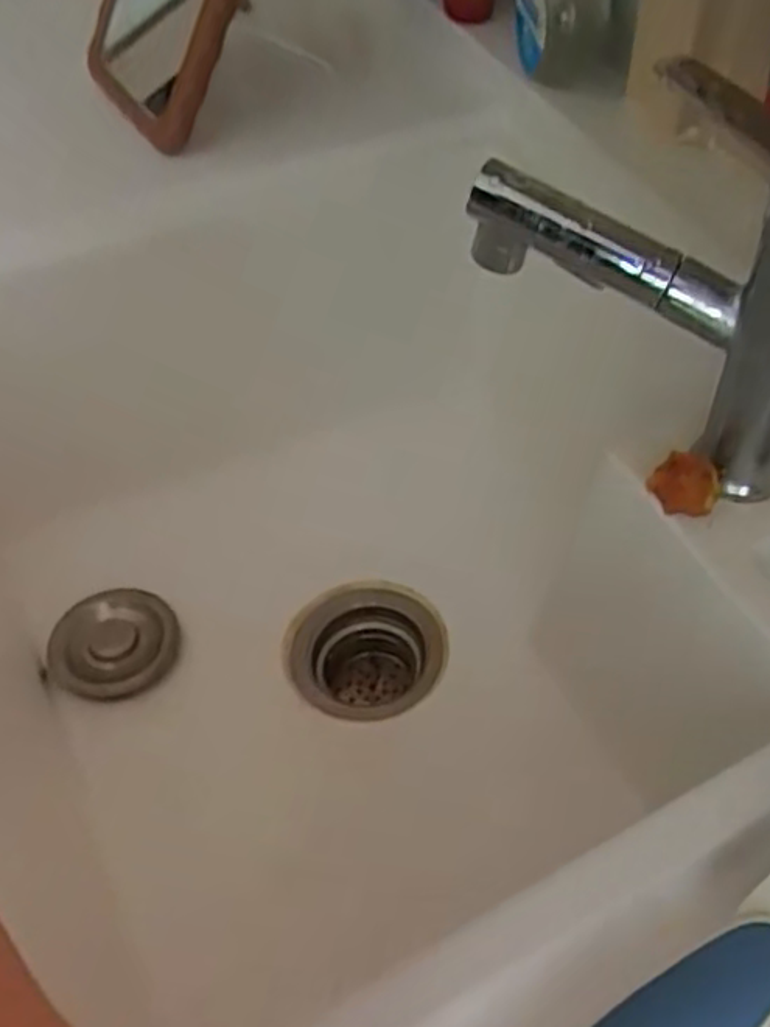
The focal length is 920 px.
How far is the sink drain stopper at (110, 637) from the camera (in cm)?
64.4
